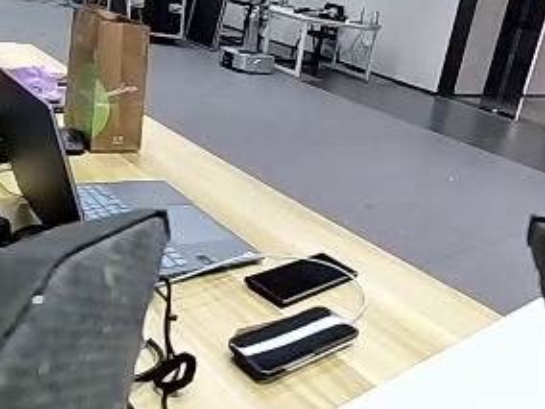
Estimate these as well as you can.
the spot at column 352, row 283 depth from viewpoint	85.7 cm
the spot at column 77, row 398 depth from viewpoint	7.5 cm
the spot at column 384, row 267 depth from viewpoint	92.4 cm
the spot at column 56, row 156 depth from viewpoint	68.4 cm
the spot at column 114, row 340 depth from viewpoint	8.4 cm
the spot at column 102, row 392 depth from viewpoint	8.0 cm
